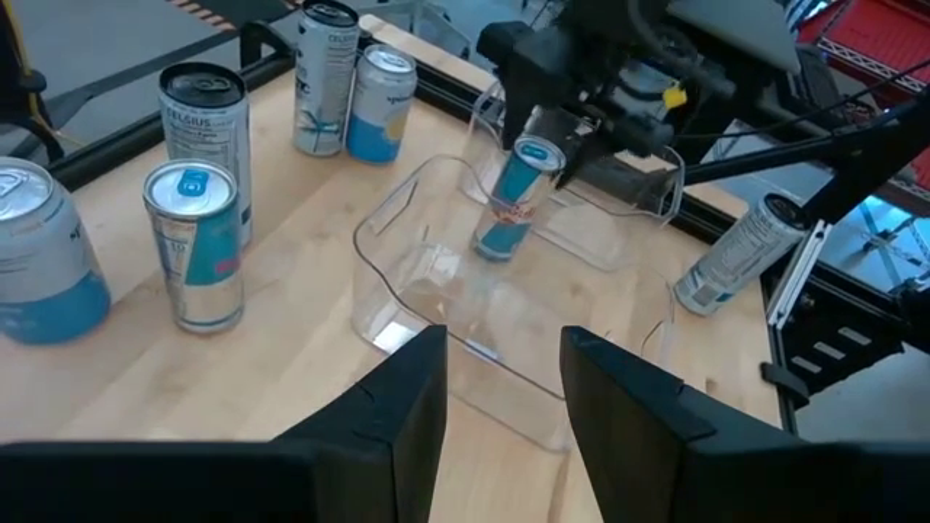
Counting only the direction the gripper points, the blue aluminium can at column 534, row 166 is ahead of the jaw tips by 35.5 cm.
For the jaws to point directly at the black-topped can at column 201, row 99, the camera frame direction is up.
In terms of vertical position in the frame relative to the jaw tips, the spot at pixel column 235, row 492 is further down.
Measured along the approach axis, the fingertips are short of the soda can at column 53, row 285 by 17.3 cm.
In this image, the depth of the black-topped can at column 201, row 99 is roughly 31.6 cm.
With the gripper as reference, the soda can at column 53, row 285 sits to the left.
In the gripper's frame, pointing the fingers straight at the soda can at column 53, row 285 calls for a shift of 27.3 cm to the left and 5.6 cm down.
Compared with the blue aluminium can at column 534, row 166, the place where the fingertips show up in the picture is lower.
